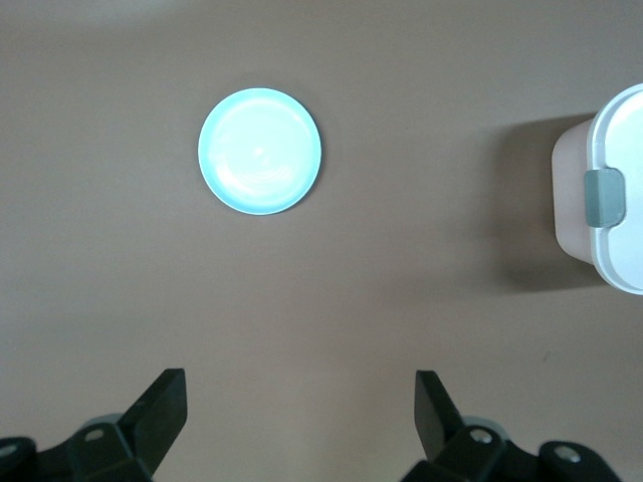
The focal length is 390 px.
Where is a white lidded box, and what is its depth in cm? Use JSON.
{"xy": [615, 216], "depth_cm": 43.0}
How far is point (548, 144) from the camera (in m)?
0.573
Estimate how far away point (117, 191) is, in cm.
61.8
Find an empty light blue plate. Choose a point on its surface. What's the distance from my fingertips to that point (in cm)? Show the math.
Where the fingertips would meet: pixel (300, 392), depth: about 16.4 cm
Empty light blue plate: pixel (261, 152), depth: about 59.1 cm
Ahead = object depth - fingertip depth = 59.1 - 16.4 = 42.7 cm
Right of the fingertips: about -8.5 cm
Down from the fingertips: about -20.4 cm
Straight-line distance = sqrt(ahead^2 + right^2 + down^2) = sqrt(42.7^2 + (-8.5)^2 + (-20.4)^2) = 48.1 cm
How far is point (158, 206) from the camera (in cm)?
61.7
